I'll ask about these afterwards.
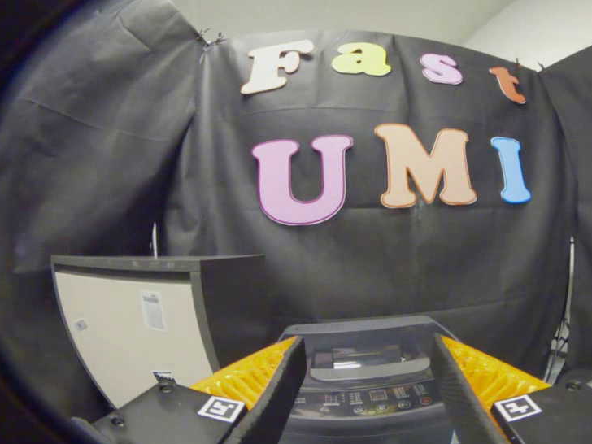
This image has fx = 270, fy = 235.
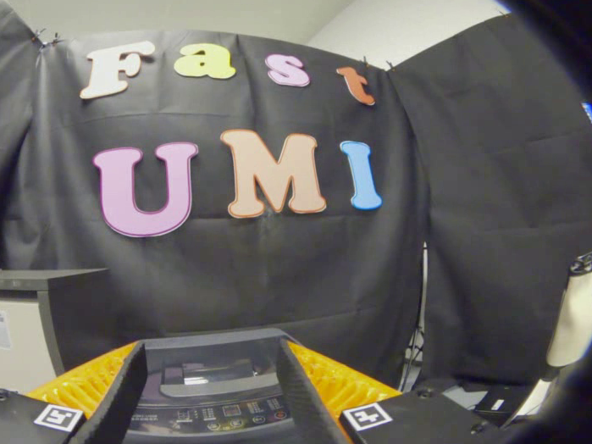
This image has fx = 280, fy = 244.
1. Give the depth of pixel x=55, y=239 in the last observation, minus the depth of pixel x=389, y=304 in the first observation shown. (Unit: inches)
-7.6 inches.
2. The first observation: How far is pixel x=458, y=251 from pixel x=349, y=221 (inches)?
Around 13.3 inches.
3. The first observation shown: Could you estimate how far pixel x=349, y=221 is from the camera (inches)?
Around 27.0 inches.
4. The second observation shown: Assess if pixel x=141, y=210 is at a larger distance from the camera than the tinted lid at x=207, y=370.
Yes.
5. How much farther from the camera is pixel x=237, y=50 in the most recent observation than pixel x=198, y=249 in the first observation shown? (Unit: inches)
7.7 inches.
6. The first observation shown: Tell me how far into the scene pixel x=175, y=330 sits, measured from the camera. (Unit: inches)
Around 10.1 inches.
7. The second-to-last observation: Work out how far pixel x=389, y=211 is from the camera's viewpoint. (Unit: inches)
Around 26.9 inches.
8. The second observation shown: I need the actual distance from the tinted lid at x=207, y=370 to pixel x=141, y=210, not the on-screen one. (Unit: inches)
Around 17.9 inches.
